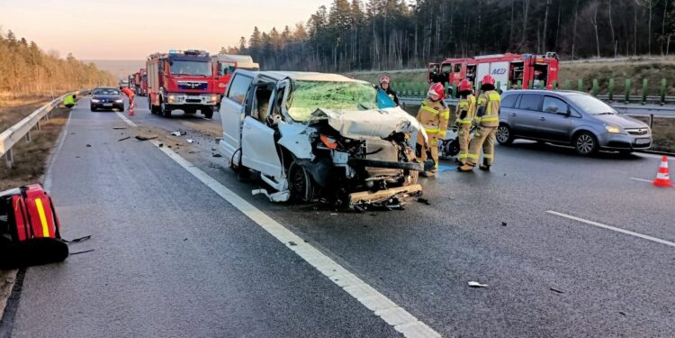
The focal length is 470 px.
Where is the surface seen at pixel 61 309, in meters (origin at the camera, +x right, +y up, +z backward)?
(-2.00, -1.02, -3.44)

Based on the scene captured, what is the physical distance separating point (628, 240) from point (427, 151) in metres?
2.99

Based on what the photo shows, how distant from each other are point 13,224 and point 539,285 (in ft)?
15.0

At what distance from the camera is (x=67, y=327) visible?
3.18 m

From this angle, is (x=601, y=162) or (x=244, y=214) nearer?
(x=244, y=214)

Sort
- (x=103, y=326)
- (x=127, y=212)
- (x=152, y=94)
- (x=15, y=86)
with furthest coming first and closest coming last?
(x=15, y=86) → (x=152, y=94) → (x=127, y=212) → (x=103, y=326)

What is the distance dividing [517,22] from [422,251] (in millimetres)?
73742

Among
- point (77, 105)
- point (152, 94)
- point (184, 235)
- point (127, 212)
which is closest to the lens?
point (184, 235)

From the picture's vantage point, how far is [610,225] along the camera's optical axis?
226 inches

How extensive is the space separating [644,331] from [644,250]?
6.62 ft

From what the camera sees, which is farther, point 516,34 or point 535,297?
point 516,34

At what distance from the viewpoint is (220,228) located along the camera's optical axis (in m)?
5.36

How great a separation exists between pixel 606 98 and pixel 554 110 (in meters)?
16.4

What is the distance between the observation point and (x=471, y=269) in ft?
14.0

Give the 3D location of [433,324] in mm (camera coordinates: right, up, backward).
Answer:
(652, -1054, -3230)

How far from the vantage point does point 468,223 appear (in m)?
5.76

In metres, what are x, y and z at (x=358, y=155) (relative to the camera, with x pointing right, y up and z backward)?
(0.27, 0.17, -6.02)

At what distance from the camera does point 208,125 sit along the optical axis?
18188 millimetres

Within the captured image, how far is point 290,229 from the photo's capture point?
17.6 ft

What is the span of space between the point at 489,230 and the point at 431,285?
191 centimetres

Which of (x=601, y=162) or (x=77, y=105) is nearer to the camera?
(x=601, y=162)

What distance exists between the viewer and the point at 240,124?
7.88 meters

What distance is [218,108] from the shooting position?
80.8 ft
